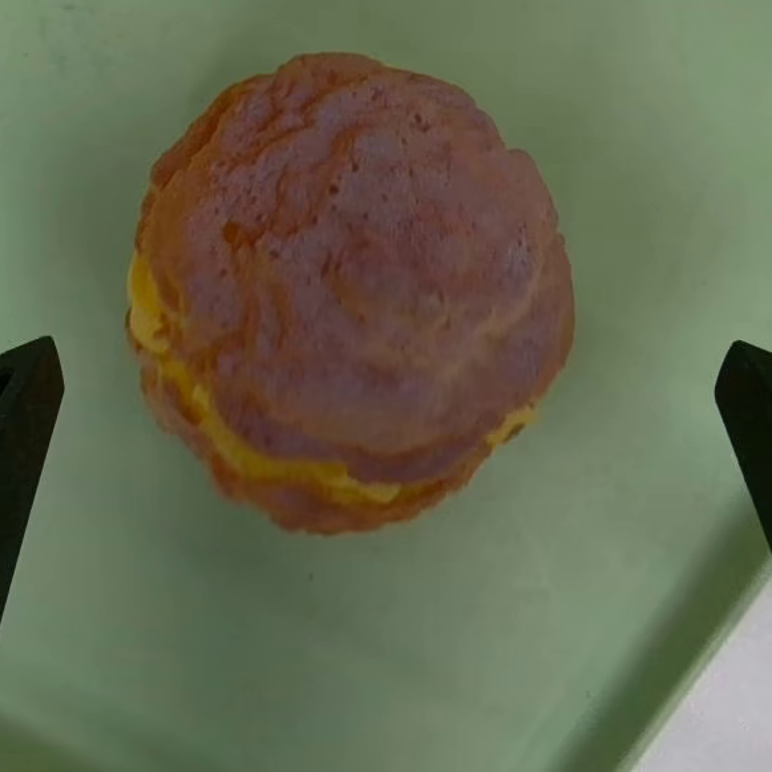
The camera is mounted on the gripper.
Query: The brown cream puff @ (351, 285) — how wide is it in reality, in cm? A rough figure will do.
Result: 7
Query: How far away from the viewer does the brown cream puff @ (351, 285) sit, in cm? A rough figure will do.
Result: 11
